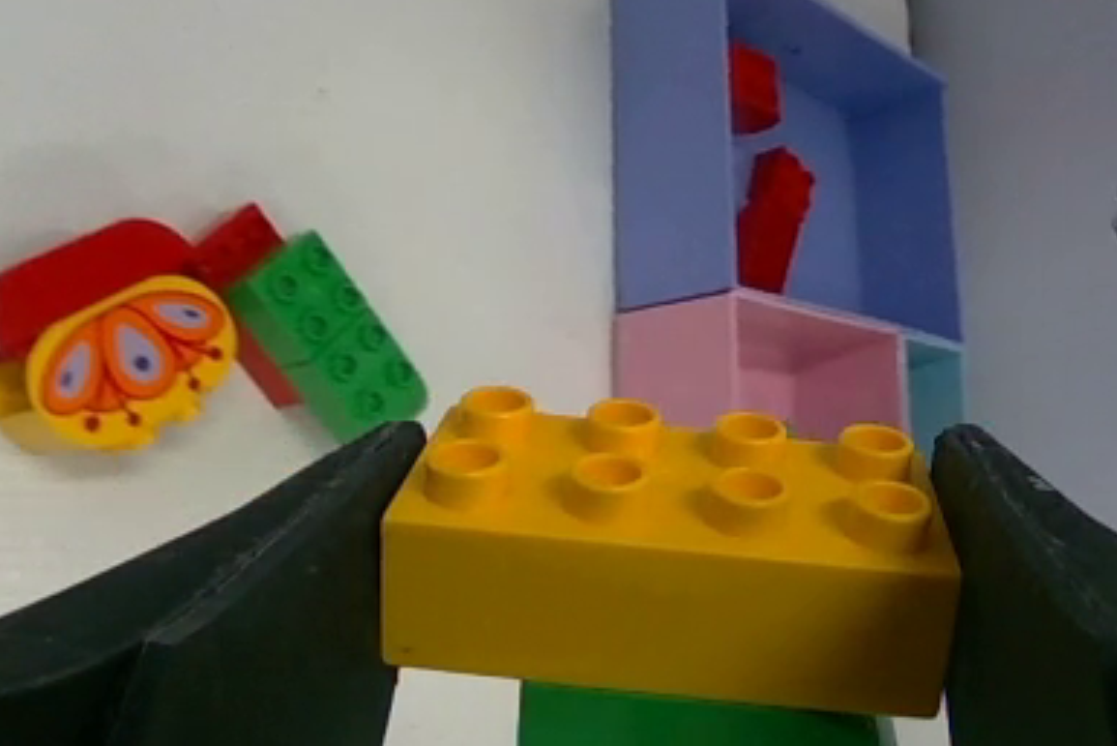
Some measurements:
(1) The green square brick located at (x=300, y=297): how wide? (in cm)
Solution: Measured across, the green square brick located at (x=300, y=297) comes to 3.5 centimetres.
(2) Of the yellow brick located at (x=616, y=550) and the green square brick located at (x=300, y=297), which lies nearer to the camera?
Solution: Looking at the yellow brick located at (x=616, y=550) and the green square brick located at (x=300, y=297), what sits nearer the lens is the yellow brick.
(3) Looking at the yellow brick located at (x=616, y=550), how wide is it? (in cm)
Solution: The real width of the yellow brick located at (x=616, y=550) is roughly 3.2 centimetres.
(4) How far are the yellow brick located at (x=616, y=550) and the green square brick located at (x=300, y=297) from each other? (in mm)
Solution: As the crow flies, the yellow brick located at (x=616, y=550) to the green square brick located at (x=300, y=297) is 272 millimetres.
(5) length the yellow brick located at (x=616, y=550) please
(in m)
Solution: The physical length of the yellow brick located at (x=616, y=550) comes to roughly 0.060 metres.
